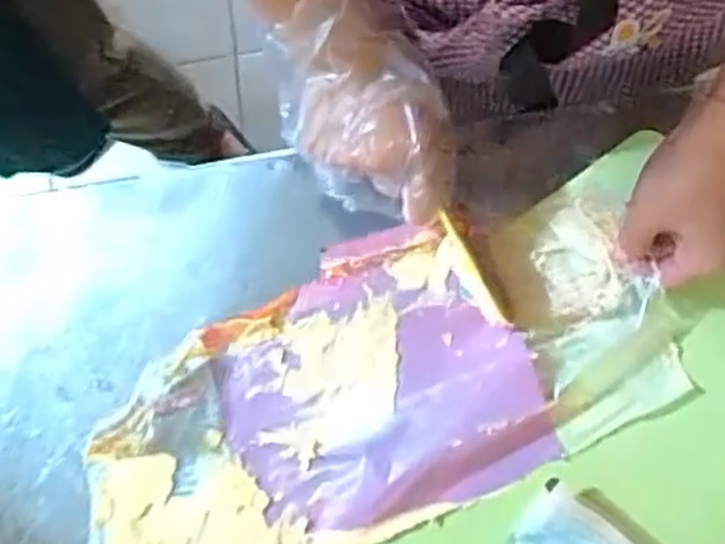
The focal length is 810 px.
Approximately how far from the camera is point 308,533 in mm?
488

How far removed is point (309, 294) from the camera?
50.5 centimetres

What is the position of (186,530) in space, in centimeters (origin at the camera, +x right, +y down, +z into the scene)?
(-9.5, 14.5, 50.3)

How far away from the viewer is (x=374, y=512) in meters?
0.483

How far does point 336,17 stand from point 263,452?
0.254 meters

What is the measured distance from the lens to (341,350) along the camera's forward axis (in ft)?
1.662

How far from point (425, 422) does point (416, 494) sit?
0.132 feet

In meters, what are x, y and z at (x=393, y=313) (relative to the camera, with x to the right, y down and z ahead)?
(0.022, 0.024, 0.503)

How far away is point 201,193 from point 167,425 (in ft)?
0.469

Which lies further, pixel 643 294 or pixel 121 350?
pixel 121 350

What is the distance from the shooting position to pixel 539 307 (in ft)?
1.599

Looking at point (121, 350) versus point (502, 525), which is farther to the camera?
point (121, 350)

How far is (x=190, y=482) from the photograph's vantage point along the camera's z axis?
50.7 centimetres

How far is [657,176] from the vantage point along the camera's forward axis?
406 millimetres

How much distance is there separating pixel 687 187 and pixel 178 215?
0.317m

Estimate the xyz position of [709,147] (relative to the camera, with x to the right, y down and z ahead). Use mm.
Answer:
(173, -61, 380)

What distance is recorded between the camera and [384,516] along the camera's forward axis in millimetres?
484

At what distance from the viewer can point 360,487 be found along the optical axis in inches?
19.14

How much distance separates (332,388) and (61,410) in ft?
0.532

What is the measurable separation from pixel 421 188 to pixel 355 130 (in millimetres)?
49
